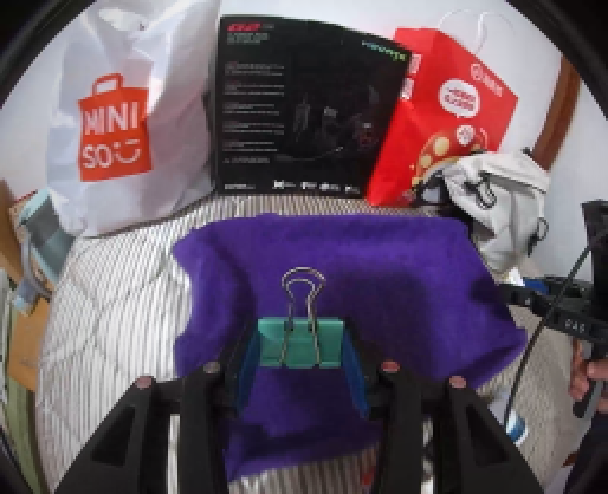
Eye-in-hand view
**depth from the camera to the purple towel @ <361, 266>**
24.7 centimeters.

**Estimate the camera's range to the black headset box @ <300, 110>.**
I'd estimate 21.8 centimeters.

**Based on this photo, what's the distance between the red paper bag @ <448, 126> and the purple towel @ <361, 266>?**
It's about 22.3 centimeters.

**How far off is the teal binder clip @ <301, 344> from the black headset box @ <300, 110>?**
Close to 23.5 centimeters.

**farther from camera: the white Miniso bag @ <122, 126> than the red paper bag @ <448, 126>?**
Nope.

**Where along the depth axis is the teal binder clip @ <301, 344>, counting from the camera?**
That's 10.8 centimeters.

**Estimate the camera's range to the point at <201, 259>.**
That's 18.8 centimeters.

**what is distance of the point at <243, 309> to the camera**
That's 19.1 centimeters.

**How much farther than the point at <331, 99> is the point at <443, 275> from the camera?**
by 4.7 centimeters

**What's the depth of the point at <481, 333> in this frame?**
21.0 centimeters from the camera.

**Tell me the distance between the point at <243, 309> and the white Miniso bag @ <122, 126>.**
19.7 centimeters

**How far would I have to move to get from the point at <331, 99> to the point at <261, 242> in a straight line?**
It comes to 17.7 centimeters.

